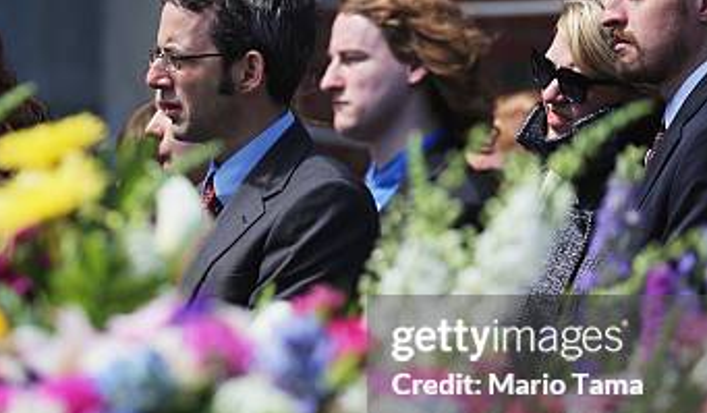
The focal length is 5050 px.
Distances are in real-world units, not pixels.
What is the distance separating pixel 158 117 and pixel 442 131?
3.61 ft

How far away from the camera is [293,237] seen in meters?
9.34

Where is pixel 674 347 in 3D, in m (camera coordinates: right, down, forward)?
(0.39, 0.17, 6.20)

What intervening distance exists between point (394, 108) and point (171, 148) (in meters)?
0.95

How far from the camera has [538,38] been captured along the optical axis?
51.9 feet

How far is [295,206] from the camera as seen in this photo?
9.41m

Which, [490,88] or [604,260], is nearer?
[604,260]

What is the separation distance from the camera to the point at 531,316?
7.47m

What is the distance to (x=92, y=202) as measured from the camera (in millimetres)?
5972

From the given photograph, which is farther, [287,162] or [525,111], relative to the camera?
[525,111]

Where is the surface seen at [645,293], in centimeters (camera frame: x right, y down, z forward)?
(37, 11, 637)

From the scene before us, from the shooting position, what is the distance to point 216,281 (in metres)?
9.41

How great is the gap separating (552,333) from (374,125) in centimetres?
581

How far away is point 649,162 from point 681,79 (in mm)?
509

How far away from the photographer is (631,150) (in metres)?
6.50

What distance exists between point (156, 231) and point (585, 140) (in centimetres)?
55

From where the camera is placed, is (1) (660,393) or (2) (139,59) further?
(2) (139,59)

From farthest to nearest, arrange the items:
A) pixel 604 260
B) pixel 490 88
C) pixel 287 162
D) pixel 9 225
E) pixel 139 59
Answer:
pixel 139 59, pixel 490 88, pixel 287 162, pixel 604 260, pixel 9 225

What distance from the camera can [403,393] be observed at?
19.4 ft

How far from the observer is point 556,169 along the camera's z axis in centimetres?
630

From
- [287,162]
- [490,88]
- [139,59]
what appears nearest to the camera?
[287,162]

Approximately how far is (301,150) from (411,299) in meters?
3.89

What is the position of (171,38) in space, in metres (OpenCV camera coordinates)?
(-0.37, -0.34, 10.32)
